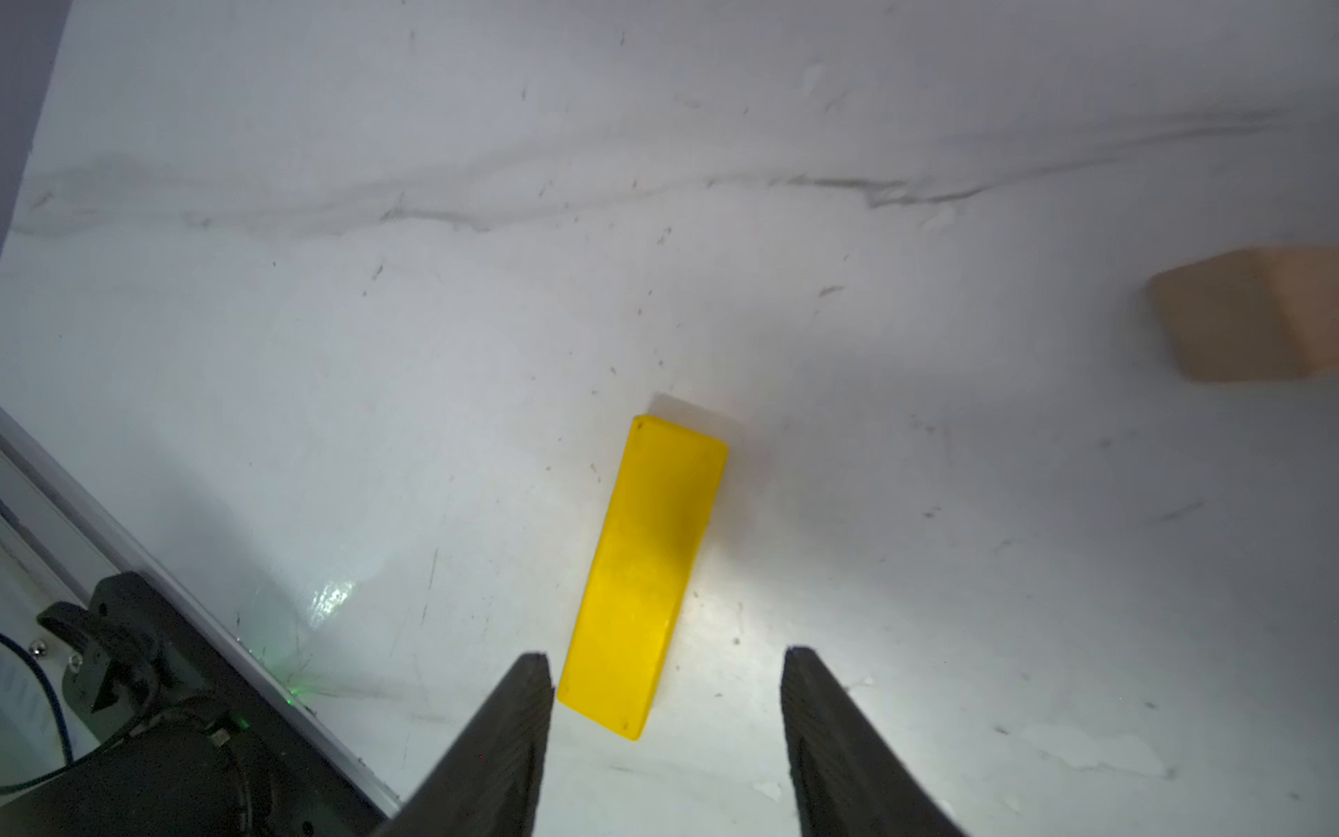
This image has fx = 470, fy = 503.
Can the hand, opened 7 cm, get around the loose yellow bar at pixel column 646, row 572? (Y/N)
Y
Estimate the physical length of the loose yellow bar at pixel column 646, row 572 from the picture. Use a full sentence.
Based on the photo, the length of the loose yellow bar at pixel column 646, row 572 is estimated at 9.4 cm.
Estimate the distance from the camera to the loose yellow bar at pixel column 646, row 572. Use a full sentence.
The scene depth at the loose yellow bar at pixel column 646, row 572 is 14.7 cm.
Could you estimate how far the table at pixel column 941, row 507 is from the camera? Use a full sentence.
The distance between the camera and the table at pixel column 941, row 507 comes out to 13.9 cm.
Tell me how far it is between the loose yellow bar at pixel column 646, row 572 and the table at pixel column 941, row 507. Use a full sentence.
Between the loose yellow bar at pixel column 646, row 572 and the table at pixel column 941, row 507, the distance is 9.1 cm.
